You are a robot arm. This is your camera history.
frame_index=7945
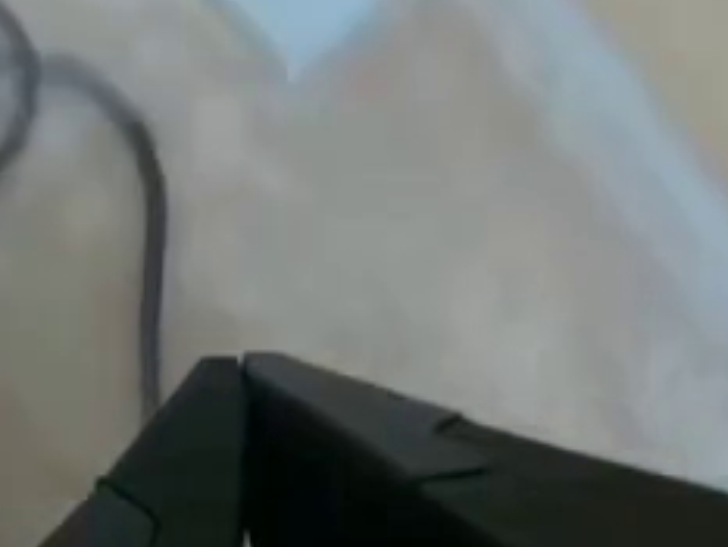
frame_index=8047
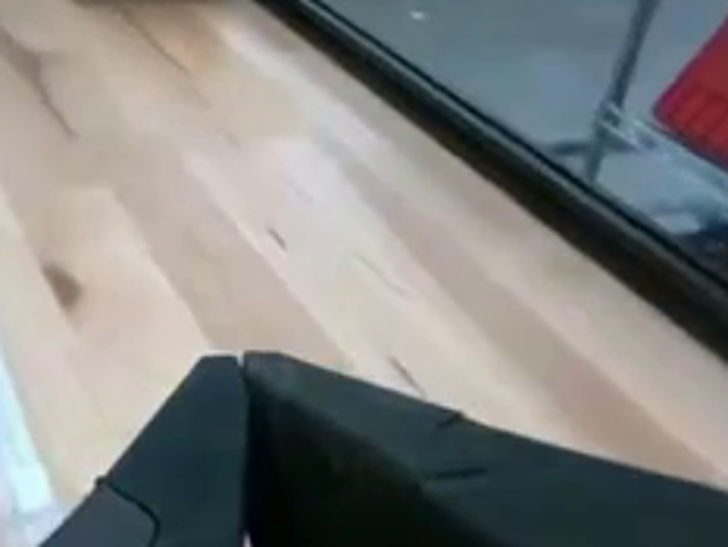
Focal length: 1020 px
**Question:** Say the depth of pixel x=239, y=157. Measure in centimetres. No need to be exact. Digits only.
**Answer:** 47

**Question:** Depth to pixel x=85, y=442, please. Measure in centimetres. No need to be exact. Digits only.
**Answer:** 30

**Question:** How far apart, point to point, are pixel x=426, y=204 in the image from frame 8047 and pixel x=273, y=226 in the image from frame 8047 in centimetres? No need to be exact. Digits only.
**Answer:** 8

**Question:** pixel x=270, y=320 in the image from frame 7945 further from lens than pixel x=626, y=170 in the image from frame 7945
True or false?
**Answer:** false

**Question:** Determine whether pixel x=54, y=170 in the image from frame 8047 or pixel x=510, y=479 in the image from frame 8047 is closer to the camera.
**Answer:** pixel x=510, y=479 in the image from frame 8047

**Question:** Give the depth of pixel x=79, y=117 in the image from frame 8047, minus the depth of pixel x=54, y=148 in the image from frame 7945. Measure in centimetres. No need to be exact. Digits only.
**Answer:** 34

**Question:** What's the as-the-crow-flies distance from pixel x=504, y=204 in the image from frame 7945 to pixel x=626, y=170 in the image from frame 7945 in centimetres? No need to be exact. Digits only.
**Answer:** 2

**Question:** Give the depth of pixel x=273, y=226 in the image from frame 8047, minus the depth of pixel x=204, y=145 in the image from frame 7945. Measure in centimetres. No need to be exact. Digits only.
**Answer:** 29

